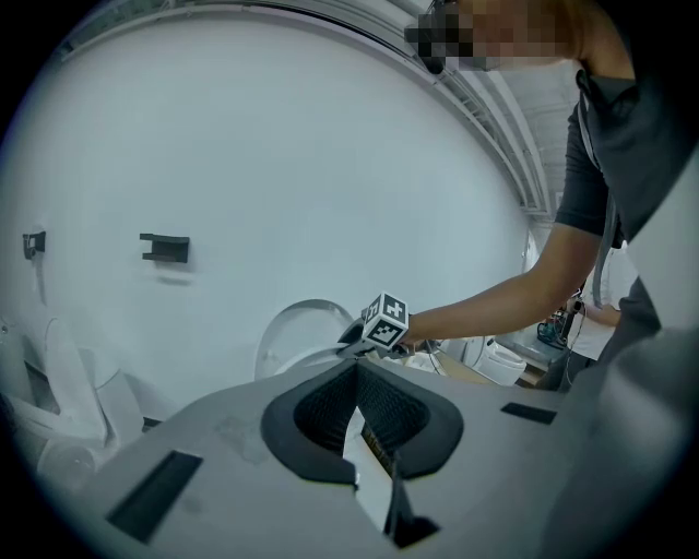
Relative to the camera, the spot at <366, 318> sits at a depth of 34 centimeters.
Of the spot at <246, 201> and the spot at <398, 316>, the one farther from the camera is the spot at <246, 201>.
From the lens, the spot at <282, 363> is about 43 centimeters away.
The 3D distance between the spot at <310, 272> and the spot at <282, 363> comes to 37 centimeters.
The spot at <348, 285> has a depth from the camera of 76 centimeters.
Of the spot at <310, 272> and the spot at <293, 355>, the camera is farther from the spot at <310, 272>.
